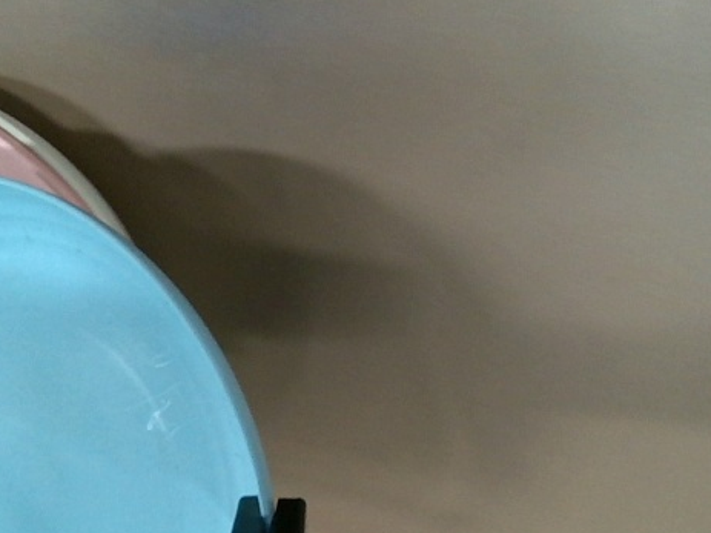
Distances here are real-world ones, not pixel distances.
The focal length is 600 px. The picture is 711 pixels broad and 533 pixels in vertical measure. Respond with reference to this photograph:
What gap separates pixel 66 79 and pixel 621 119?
194mm

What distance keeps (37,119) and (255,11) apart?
0.338 feet

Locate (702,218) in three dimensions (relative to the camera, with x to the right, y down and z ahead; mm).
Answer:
(109, -15, 195)

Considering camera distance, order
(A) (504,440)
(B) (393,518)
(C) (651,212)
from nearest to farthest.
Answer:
(C) (651,212)
(A) (504,440)
(B) (393,518)

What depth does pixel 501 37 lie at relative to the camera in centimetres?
18.6

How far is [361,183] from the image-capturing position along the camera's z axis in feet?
0.709

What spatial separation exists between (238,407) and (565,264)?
0.125 metres

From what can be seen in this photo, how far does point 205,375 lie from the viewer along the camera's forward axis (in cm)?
16.6

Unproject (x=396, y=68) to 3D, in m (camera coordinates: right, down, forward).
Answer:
(0.013, -0.063, 0.196)

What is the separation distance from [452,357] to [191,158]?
0.421 ft

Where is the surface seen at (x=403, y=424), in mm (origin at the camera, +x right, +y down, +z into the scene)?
(21, 70, 262)

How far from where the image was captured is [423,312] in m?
0.234

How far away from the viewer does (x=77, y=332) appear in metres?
0.185

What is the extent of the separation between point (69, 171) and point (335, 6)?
105 millimetres

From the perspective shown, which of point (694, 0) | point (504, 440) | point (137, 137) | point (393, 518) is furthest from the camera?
point (393, 518)

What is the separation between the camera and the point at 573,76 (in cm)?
18.6

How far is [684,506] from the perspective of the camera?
0.804 ft

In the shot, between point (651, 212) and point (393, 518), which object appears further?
point (393, 518)

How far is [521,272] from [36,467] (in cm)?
18.9

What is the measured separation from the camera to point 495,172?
204 mm

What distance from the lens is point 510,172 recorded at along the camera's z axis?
0.203 m

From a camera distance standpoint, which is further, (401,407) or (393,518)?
(393,518)
